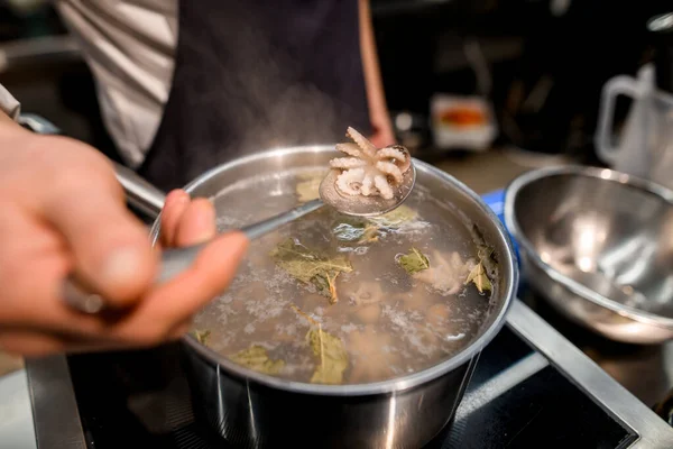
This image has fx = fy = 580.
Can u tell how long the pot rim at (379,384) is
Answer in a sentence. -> The longest side of the pot rim at (379,384) is approximately 19.0 cm.
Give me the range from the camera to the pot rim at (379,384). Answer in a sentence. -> The distance between the lens and the pot rim at (379,384) is 30.7 cm.
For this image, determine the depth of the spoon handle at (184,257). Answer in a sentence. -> The spoon handle at (184,257) is at a depth of 28.1 cm.
